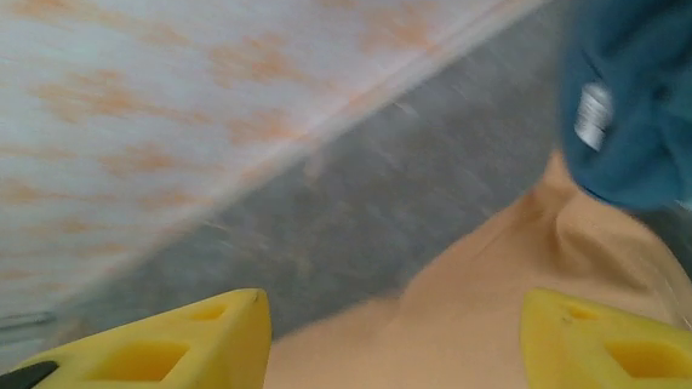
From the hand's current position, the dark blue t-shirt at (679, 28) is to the right.
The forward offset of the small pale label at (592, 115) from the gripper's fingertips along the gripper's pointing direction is 74mm.
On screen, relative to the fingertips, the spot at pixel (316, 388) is lower.
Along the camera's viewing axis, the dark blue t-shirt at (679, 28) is 138mm out.
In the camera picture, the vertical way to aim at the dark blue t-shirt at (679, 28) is up.
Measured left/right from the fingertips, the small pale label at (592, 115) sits 65mm right.
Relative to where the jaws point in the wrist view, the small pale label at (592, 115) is 9mm up.
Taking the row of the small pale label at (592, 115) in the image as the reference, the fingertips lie below it.
